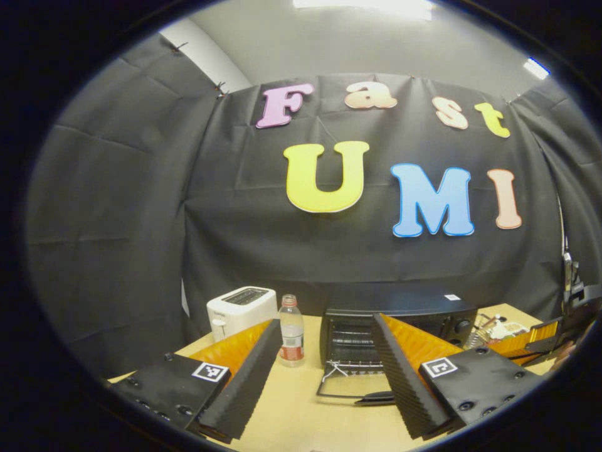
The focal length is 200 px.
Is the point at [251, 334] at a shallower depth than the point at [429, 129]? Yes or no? Yes.
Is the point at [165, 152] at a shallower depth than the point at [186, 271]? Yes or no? Yes.
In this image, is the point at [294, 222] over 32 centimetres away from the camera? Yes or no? Yes.
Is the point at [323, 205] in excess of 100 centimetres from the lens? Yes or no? No.
